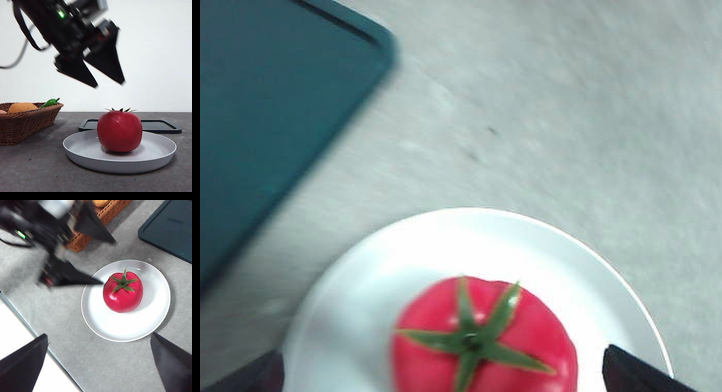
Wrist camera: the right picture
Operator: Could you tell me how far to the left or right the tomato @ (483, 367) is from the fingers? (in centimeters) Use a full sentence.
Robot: To line the gripper up with the tomato @ (483, 367), it needs to move 1.3 cm to the right.
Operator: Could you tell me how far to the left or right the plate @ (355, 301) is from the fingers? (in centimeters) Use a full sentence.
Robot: To line the gripper up with the plate @ (355, 301), it needs to move 4.9 cm to the left.
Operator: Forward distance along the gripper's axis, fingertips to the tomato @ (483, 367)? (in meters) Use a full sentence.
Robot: The axial distance from the jaws to the tomato @ (483, 367) is 0.045 m.
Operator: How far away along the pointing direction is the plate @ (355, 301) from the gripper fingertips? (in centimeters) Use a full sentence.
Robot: Measured along the approach axis, the fingertips are short of the plate @ (355, 301) by 11.9 cm.
